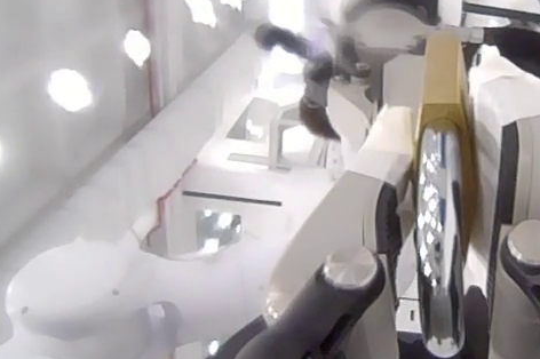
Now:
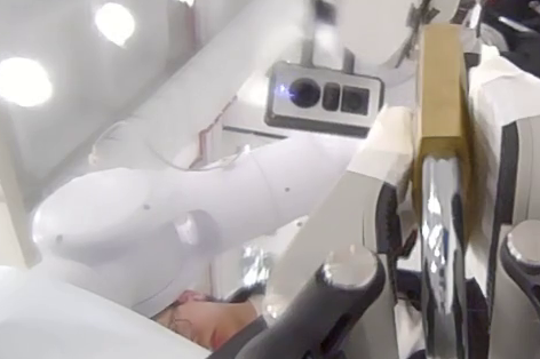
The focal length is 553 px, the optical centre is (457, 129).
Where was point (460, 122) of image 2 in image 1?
moved
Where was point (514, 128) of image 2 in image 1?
moved
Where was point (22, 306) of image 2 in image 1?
out of view
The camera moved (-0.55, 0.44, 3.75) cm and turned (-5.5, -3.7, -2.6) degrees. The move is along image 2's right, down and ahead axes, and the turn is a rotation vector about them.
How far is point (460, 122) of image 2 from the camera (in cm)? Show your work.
Same point in image 1: it moved, so can't triangulate
Depth ≈ 11.1 cm
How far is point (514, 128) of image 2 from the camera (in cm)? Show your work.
Same point in image 1: it moved, so can't triangulate
Depth ≈ 10.0 cm
